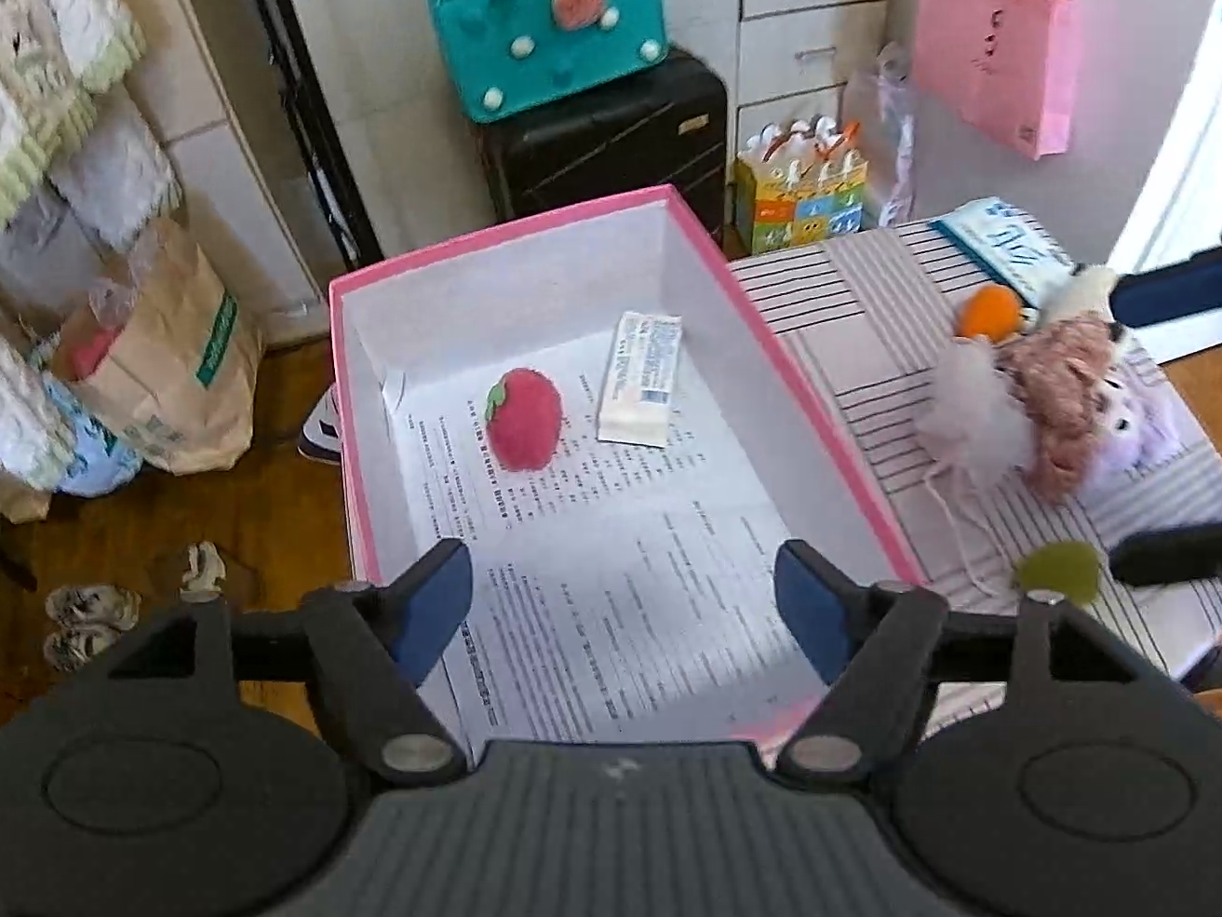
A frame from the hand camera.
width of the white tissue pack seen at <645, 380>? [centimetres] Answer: It measures about 4.3 cm.
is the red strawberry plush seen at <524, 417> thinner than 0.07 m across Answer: Yes.
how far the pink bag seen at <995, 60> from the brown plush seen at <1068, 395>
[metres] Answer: Just about 0.779 m.
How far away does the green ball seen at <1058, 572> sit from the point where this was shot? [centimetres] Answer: Somewhere near 32.0 cm.
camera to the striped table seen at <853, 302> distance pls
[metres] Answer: It's about 0.478 m away.
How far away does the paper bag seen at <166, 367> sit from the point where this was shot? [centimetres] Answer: Looks like 86.1 cm.
